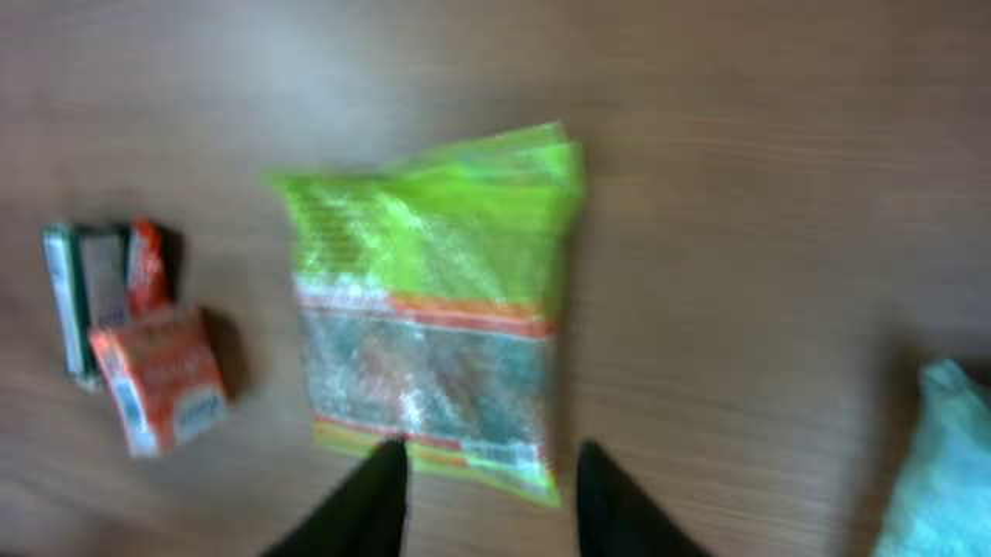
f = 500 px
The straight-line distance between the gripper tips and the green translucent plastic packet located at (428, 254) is 14.6 cm.
